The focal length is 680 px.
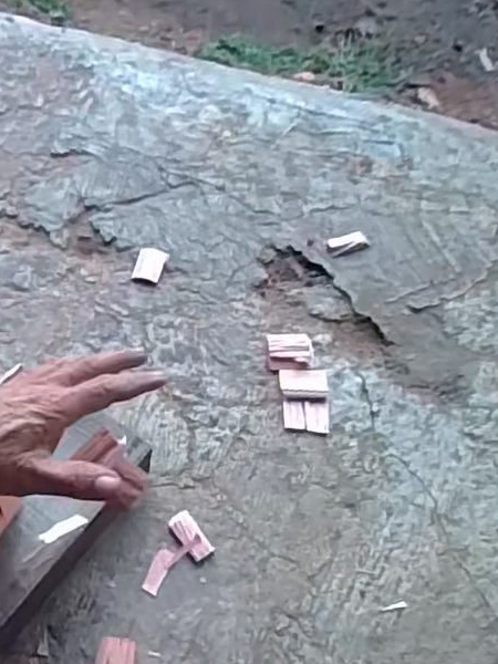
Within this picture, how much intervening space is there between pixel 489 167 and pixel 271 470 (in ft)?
1.867

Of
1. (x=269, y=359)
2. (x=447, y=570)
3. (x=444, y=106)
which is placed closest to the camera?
(x=447, y=570)

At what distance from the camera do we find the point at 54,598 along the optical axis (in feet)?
2.017

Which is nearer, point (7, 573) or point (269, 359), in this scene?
point (7, 573)

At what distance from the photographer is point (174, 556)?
66.1 centimetres

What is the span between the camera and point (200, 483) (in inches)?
28.31

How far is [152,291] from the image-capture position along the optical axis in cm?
86.4

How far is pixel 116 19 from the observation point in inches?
53.76

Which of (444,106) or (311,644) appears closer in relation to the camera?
(311,644)

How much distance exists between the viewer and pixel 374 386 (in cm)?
82.5

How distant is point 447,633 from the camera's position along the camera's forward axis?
0.655m

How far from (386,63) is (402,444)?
2.664 feet

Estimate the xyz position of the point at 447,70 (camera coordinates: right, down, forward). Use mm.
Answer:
(325, -425, 1377)

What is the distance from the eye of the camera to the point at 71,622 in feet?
1.978

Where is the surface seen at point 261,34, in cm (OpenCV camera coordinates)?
(0.8, -50.2, 137.3)

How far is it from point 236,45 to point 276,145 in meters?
0.383

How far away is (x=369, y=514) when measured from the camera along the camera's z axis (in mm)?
725

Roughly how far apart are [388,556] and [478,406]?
0.717 feet

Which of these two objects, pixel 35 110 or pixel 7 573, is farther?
pixel 35 110

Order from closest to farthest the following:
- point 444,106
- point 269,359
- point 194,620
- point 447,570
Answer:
point 194,620 < point 447,570 < point 269,359 < point 444,106

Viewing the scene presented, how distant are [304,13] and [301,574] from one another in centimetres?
108.7

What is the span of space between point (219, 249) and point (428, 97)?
57.6 cm

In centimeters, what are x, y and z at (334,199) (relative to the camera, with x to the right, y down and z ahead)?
(10.6, -16.2, 99.4)
